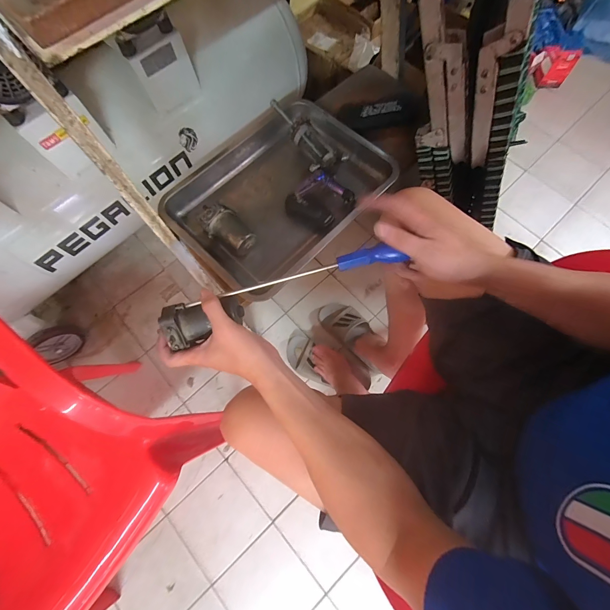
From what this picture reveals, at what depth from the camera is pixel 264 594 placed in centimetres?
72.6

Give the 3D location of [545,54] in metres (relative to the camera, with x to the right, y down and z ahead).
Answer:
(0.910, -0.950, 1.137)

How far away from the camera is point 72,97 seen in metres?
0.532

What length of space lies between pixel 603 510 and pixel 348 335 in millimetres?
684

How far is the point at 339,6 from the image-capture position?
3.570 feet

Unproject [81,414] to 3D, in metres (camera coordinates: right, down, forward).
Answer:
(-0.278, 0.136, 0.373)

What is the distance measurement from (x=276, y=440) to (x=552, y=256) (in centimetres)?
108.3

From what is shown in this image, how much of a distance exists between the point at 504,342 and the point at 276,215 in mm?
440

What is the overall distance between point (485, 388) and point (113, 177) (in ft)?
2.012

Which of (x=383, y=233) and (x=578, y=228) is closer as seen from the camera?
(x=383, y=233)

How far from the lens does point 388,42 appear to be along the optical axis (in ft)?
2.231

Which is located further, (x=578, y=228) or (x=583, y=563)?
(x=578, y=228)

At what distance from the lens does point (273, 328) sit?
0.932 meters

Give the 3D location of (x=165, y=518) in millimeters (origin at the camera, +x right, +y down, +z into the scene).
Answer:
(-360, 550, 774)

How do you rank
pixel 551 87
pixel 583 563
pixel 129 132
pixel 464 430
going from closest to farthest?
pixel 583 563 < pixel 464 430 < pixel 129 132 < pixel 551 87

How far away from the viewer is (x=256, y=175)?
621 mm

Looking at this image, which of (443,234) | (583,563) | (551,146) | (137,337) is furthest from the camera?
(551,146)

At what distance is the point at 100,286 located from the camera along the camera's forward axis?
0.967 metres

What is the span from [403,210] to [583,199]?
1109mm

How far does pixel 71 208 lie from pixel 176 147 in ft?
0.879

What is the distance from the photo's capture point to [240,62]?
829 mm

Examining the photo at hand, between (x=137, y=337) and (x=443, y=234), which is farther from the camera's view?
(x=137, y=337)

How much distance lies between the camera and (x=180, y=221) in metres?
0.573
